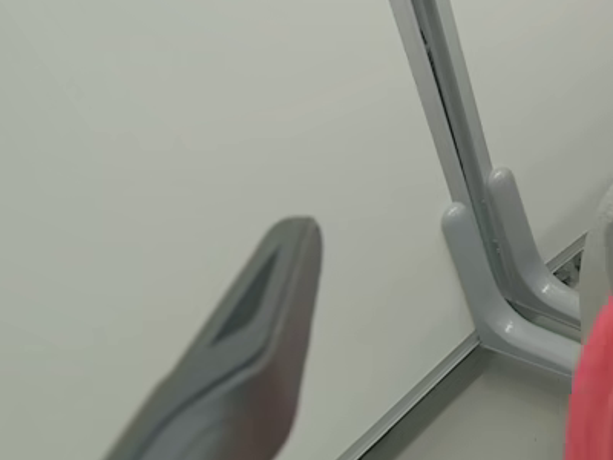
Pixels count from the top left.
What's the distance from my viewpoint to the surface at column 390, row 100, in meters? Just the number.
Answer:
0.727
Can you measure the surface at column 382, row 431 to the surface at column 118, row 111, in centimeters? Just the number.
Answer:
43.1
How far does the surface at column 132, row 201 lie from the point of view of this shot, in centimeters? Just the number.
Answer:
61.8
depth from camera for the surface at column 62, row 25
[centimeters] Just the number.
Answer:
56.4
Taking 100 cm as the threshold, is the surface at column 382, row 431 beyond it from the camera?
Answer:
no
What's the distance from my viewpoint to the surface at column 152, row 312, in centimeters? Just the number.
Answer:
64.8
